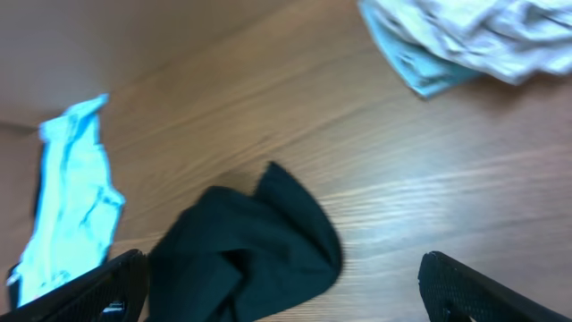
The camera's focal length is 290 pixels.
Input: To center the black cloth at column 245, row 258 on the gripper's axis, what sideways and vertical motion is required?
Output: To center the black cloth at column 245, row 258 on the tool axis, the gripper moves 2.4 inches to the left and 9.9 inches down.
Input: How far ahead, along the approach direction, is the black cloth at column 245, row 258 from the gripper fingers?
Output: Roughly 10.6 inches ahead of the tips.
